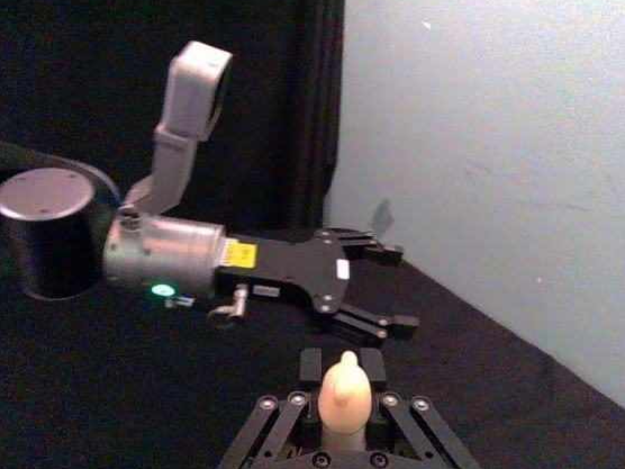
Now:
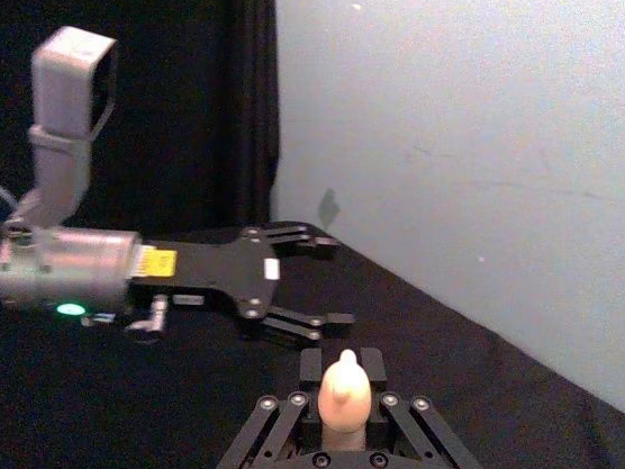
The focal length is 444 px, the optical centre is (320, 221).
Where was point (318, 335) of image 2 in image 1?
[385, 334]
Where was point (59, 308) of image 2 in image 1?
[153, 288]
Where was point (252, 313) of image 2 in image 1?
[325, 308]
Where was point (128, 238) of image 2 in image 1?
[217, 231]
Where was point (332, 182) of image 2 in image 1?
[387, 193]
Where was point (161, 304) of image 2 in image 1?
[242, 292]
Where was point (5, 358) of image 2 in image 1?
[88, 330]
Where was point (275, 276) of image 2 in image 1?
[346, 276]
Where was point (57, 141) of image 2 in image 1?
[176, 139]
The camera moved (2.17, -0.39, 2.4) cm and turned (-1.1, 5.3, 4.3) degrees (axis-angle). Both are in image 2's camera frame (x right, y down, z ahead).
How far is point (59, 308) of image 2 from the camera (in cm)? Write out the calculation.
Match in image 1: (153, 288)
Lens distortion: small
Corrected for the turn = (153, 288) rotated by (1.1, -5.3, -4.3) degrees = (110, 296)
Parallax in x = 110 - 59 = 51 px
Pixels from centre = 110 - 320 = -210 px
Depth = (focal length * move right - pixels from centre * move ahead) / parallax = (444 * 2.17 - (-210) * 2.4) / 51 = (963.48 - (-504)) / 51 = 1467.48 / 51 = 28.8 cm
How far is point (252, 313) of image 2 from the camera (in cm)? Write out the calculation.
Match in image 1: (325, 308)
Lens distortion: small
Corrected for the turn = (325, 308) rotated by (1.1, -5.3, -4.3) degrees = (290, 300)
Parallax in x = 290 - 252 = 38 px
Pixels from centre = 290 - 320 = -30 px
Depth = (focal length * move right - pixels from centre * move ahead) / parallax = (444 * 2.17 - (-30) * 2.4) / 38 = (963.48 - (-72)) / 38 = 1035.48 / 38 = 27.2 cm
